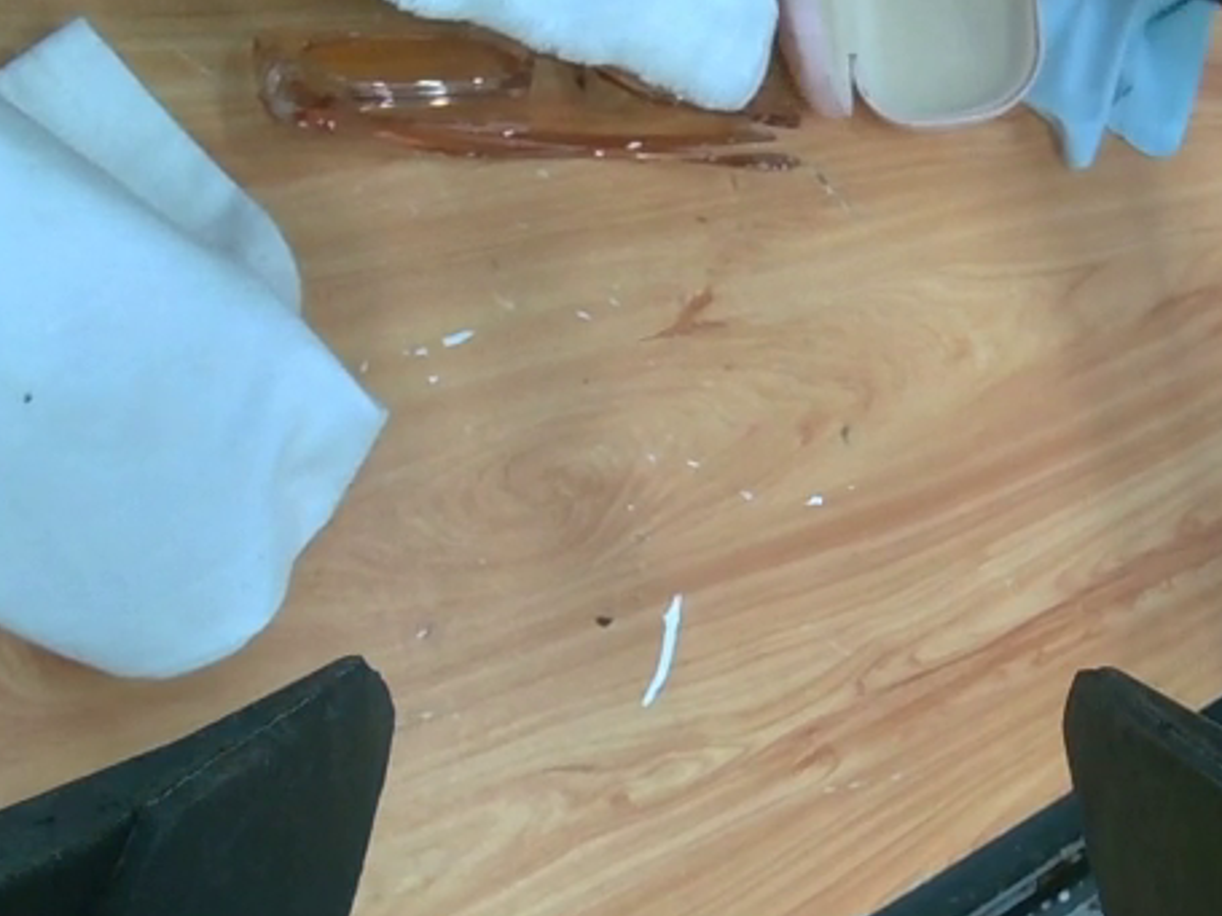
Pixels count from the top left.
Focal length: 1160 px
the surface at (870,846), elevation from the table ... 0.0 cm
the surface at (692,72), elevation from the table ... 7.1 cm
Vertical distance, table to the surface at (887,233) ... 0.0 cm
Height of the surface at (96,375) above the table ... 3.6 cm
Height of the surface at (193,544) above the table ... 2.8 cm
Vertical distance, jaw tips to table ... 17.5 cm
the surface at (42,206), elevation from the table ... 4.0 cm
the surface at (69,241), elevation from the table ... 4.0 cm
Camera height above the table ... 30.1 cm
